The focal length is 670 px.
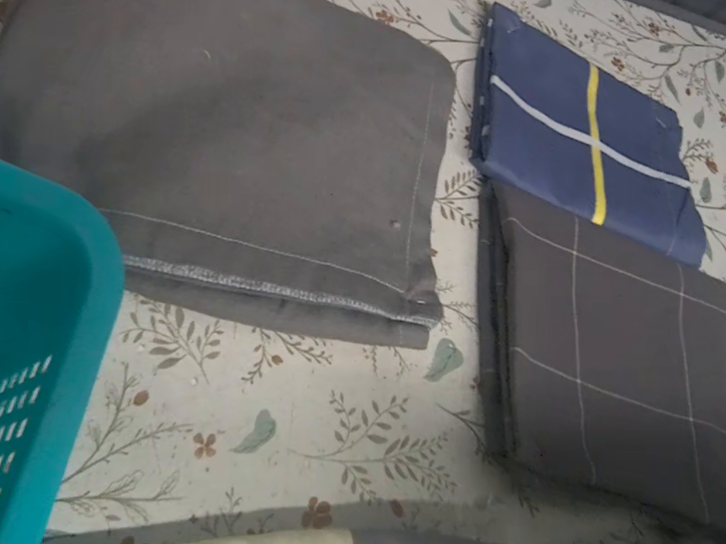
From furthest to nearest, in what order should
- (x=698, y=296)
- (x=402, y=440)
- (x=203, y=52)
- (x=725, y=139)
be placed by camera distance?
(x=725, y=139), (x=698, y=296), (x=402, y=440), (x=203, y=52)

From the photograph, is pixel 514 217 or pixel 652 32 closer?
pixel 514 217

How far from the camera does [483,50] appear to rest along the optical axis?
52.3 cm

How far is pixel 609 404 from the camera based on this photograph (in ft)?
1.489

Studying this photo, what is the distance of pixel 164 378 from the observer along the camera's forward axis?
338 millimetres

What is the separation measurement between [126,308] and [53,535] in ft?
0.328

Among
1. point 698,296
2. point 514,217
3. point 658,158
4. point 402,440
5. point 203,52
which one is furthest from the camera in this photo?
point 658,158

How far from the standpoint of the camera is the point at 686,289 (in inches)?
20.51

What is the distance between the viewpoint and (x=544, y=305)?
44.6 cm

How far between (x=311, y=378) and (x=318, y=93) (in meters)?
0.151

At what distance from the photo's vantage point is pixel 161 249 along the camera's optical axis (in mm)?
328

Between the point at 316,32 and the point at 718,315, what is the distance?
0.366m

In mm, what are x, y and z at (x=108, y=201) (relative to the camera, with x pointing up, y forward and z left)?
(33, 318, 125)

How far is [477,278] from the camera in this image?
1.491 feet

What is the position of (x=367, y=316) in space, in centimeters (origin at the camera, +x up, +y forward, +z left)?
(-2.1, 37.8, -0.1)

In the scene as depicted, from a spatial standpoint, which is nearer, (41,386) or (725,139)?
(41,386)

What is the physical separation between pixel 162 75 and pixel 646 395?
0.367 metres

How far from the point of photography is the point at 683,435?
18.71 inches

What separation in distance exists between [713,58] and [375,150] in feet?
1.665

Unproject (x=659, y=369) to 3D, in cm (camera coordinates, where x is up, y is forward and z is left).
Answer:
(-6.0, 48.7, -20.4)

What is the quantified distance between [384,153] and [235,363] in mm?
144

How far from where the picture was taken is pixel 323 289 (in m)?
0.366
